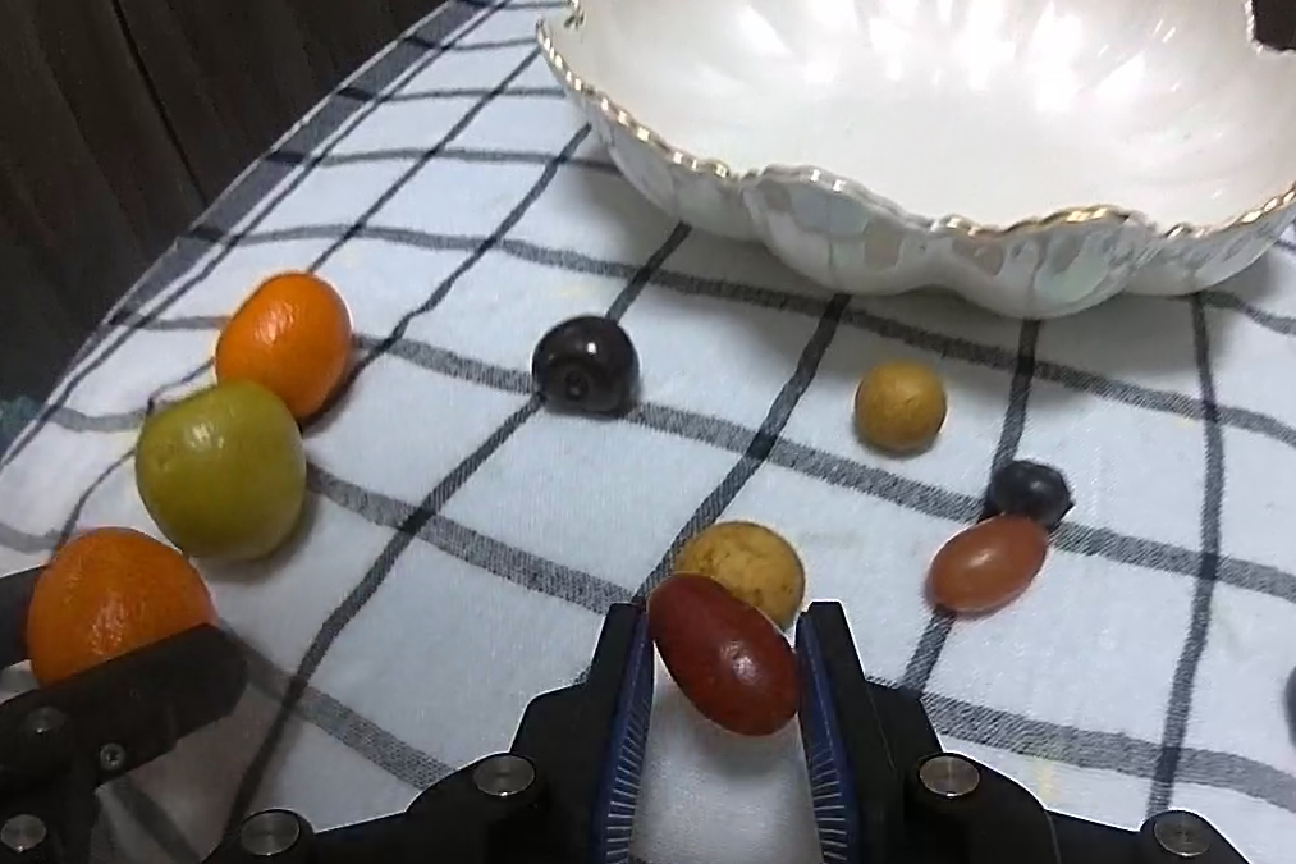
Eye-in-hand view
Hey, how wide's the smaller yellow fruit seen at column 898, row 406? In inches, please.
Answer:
I'd put it at 0.9 inches.
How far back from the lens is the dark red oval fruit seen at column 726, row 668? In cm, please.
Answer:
Looks like 11.1 centimeters.
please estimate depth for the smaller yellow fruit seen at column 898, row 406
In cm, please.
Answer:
18.7 centimeters, roughly.
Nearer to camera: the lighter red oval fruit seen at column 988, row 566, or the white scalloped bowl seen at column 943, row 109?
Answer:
Closer: the lighter red oval fruit
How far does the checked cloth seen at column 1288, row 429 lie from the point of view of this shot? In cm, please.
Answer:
It's about 19.1 centimeters away.
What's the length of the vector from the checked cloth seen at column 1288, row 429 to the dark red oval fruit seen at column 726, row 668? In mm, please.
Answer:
About 189 millimeters, straight-line.
